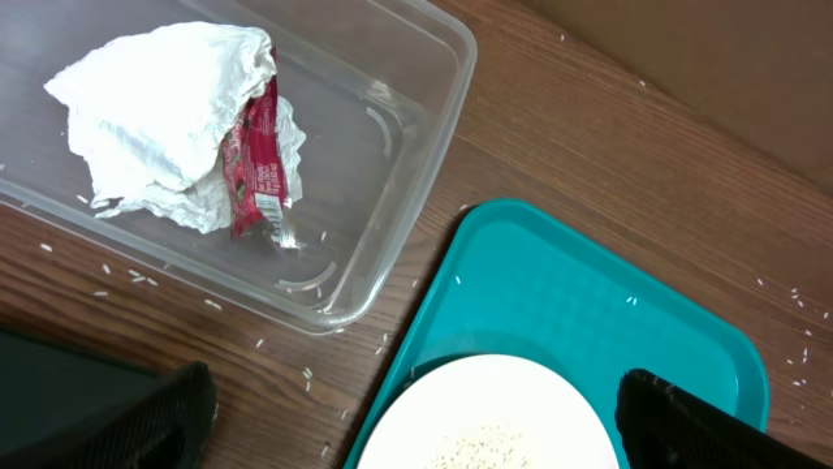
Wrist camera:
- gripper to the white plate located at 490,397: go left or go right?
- The answer is right.
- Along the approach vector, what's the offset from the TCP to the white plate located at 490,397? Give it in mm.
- Close to 139 mm.
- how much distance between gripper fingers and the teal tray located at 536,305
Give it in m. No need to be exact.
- I'd put it at 0.25 m.
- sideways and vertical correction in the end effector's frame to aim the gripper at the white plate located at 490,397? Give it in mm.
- The gripper should go 50 mm right and 154 mm down.
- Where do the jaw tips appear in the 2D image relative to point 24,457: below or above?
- In the 2D image, the jaw tips are above point 24,457.
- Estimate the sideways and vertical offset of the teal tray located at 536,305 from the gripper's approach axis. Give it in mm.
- In the gripper's own frame, pointing the fingers straight at the teal tray located at 536,305 calls for a shift of 92 mm right and 120 mm down.
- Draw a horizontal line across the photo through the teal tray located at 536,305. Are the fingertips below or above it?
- The fingertips appear below the teal tray located at 536,305 in the photo.
